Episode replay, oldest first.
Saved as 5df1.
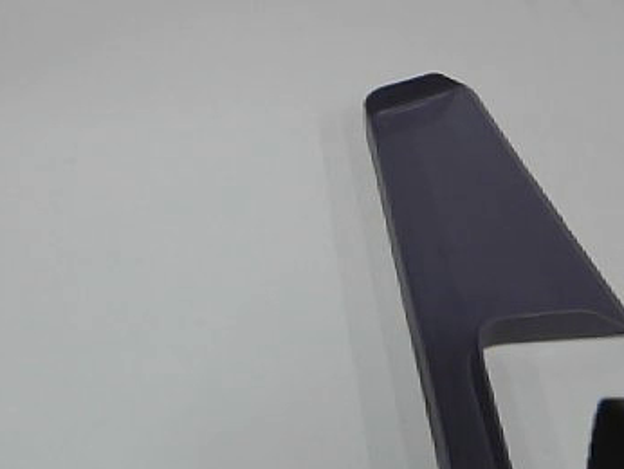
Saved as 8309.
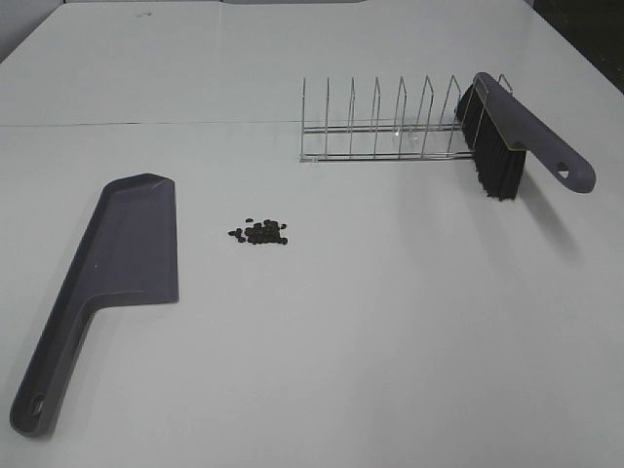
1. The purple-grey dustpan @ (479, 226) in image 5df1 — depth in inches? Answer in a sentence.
The purple-grey dustpan @ (479, 226) in image 5df1 appears at a camera distance of 20.3 inches.
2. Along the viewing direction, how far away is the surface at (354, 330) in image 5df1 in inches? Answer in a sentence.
The distance from the camera to the surface at (354, 330) in image 5df1 is 18.4 inches.
